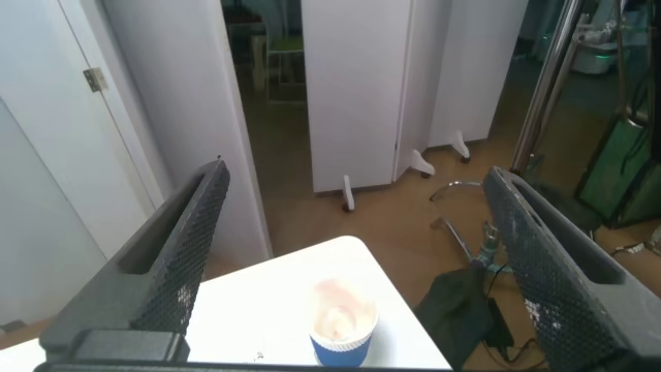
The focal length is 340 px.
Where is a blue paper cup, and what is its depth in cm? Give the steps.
Location: (345, 314)
Endpoints: (312, 322), (375, 324)
Apparent span = sqrt((375 - 312)^2 + (324 - 322)^2) = 63 px
Actual span ≈ 6.0 cm
Depth = focal length * actual span / apparent span = 340 * 6.0 / 63 = 32.4 cm
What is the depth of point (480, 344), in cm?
106.8
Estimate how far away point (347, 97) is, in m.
1.365
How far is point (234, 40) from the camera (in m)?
3.079
